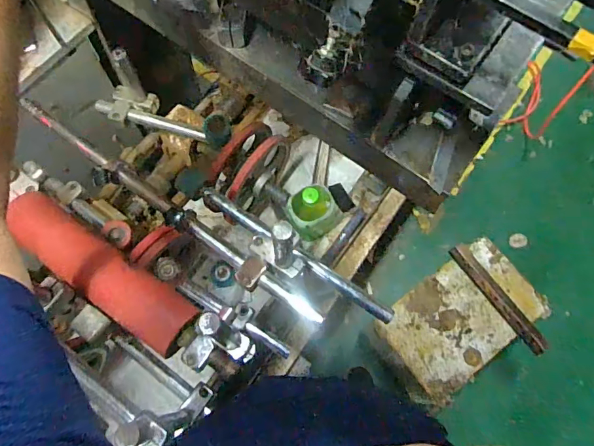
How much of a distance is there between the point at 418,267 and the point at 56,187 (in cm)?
131.0

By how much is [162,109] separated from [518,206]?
1461mm

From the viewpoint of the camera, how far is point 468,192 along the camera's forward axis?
5.813 ft

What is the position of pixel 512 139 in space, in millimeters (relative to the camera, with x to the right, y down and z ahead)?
(900, -349, 1842)

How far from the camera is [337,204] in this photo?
1.026 meters

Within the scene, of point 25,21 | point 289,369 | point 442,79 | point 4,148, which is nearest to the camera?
point 4,148

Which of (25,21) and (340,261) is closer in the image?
(25,21)

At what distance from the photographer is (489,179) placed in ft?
5.845

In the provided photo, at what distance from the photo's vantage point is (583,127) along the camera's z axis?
169.2 centimetres

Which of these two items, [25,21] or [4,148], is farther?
[25,21]

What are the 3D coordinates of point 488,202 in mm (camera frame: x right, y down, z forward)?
(773, -83, 1772)

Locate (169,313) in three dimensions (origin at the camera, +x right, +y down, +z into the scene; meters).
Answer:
(-0.191, 0.135, 0.648)

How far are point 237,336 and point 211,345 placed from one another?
0.037 meters

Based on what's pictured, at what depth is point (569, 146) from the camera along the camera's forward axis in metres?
1.746

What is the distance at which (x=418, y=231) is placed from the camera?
172.0 centimetres

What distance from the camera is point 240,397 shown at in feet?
2.721

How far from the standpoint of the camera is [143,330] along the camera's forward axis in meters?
0.620

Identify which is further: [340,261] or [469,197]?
[469,197]

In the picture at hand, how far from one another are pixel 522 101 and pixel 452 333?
111.7cm

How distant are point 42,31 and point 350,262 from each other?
2.525 ft

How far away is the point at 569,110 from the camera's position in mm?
1727

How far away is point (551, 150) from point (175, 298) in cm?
171.2

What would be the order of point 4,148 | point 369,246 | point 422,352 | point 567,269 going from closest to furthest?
1. point 4,148
2. point 369,246
3. point 422,352
4. point 567,269
